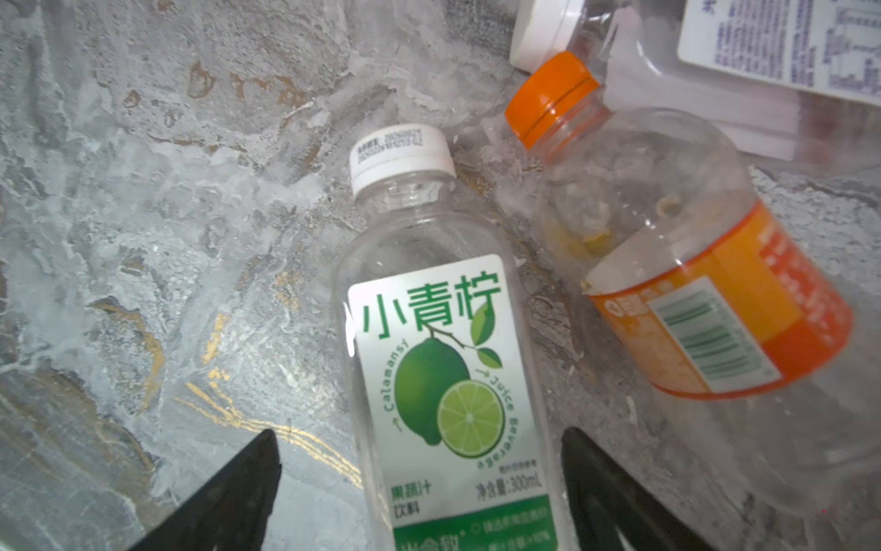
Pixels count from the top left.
[request] From the end effector's own viewpoint, up or down to point at the white label seen at (x=754, y=44)? Answer in JSON.
[reply] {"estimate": "up"}
[request] For the tool to point directly at the green lime label seen at (x=432, y=320), does it move up or down in the camera picture? Answer in JSON.
[reply] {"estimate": "up"}
[request] Whether the white label seen at (x=754, y=44) is to the gripper's right. Answer in JSON.
[reply] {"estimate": true}
